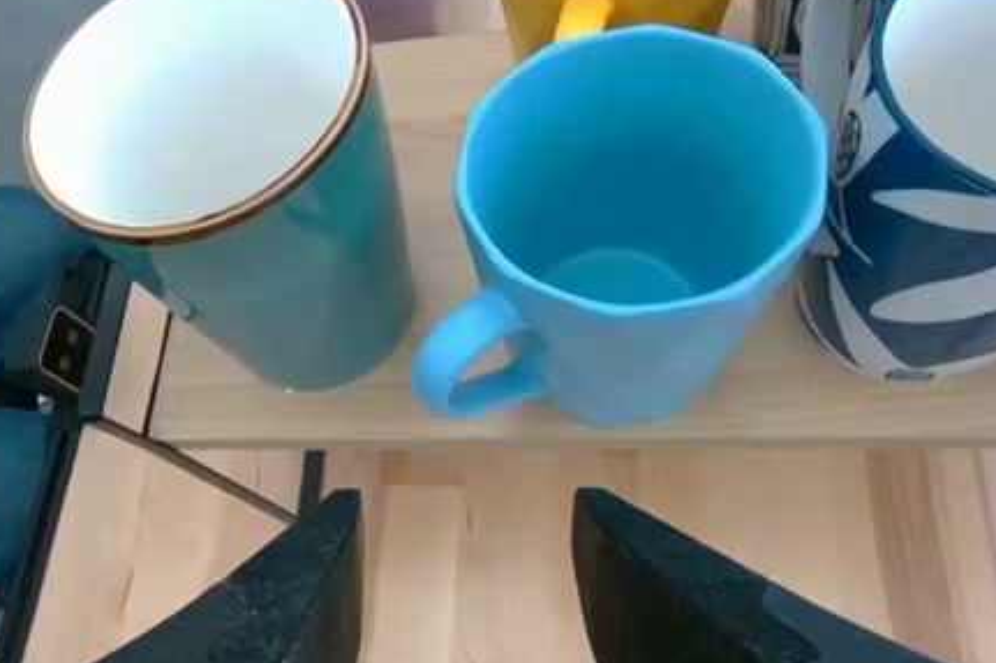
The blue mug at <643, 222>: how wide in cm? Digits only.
8.3
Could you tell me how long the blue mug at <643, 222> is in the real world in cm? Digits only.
12.1
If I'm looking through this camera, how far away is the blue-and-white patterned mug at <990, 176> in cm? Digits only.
15.4
